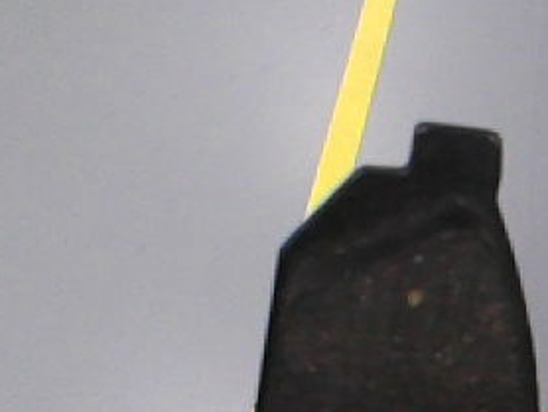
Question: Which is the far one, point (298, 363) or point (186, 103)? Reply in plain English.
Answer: Point (186, 103) is deeper.

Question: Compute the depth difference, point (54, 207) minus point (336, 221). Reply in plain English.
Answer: It's 99.0 centimeters deeper.

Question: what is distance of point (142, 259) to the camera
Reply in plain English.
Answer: It's roughly 107.6 centimeters from the lens.

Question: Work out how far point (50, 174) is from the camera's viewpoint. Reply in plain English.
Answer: Approximately 113.8 centimeters.

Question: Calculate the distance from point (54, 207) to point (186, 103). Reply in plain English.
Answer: Around 19.6 centimeters.

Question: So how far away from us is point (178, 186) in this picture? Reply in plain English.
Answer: Its depth is about 110.3 centimeters.

